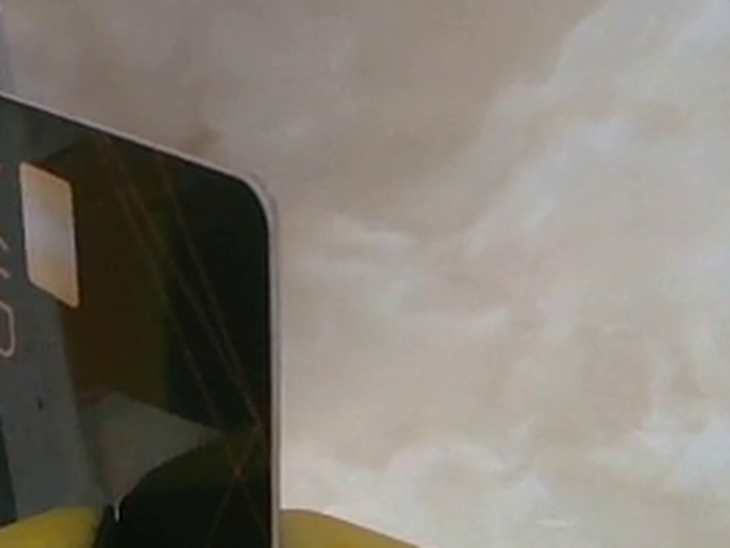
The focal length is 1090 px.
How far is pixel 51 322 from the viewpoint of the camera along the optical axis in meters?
0.097

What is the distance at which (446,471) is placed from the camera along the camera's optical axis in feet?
0.624

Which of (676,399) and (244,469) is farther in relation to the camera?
(676,399)

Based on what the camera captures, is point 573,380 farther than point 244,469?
Yes

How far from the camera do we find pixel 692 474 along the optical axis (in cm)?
19.4

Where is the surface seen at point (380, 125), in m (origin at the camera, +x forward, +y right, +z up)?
(0.176, 0.002, 0.024)

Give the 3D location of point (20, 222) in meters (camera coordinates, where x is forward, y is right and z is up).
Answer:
(0.097, -0.032, 0.005)

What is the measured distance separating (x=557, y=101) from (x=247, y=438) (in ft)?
0.365

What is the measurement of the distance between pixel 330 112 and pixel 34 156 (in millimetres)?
86

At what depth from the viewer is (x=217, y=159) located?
17.5cm

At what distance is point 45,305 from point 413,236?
0.300ft

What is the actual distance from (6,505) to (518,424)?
10.1 centimetres

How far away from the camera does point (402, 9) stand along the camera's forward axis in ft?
0.564

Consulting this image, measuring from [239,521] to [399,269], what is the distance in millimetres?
101

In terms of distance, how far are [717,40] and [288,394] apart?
88mm

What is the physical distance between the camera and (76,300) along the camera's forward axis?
93 millimetres

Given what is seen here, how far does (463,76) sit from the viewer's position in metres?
0.175

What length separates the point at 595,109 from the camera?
178 mm

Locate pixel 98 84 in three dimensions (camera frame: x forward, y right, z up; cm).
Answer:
(17.0, -4.3, 3.0)

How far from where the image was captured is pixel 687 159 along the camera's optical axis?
0.182 m
